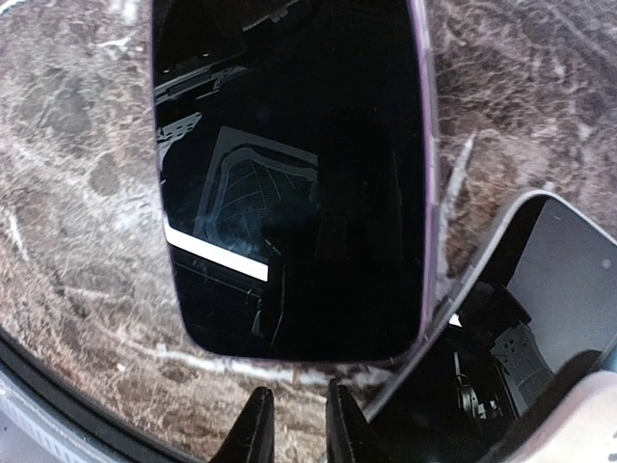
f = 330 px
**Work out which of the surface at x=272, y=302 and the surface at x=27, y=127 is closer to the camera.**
the surface at x=272, y=302

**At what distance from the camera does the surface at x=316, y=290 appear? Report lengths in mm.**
83 millimetres

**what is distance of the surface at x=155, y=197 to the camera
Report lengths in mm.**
106 millimetres

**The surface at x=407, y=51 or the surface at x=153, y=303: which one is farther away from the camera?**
the surface at x=153, y=303

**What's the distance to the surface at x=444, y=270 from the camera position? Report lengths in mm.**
94 millimetres

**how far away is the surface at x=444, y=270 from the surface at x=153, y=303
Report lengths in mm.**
104 millimetres

